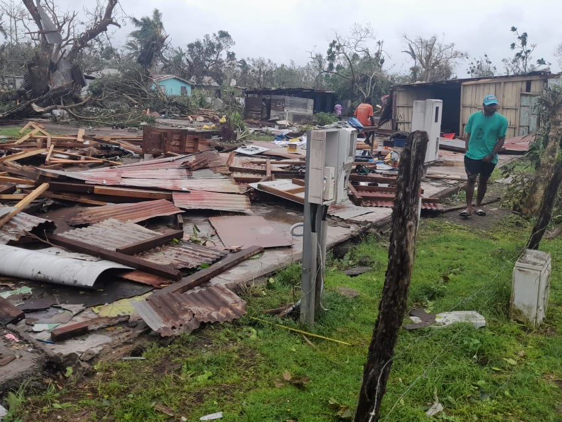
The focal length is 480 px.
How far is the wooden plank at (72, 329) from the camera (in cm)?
357.0
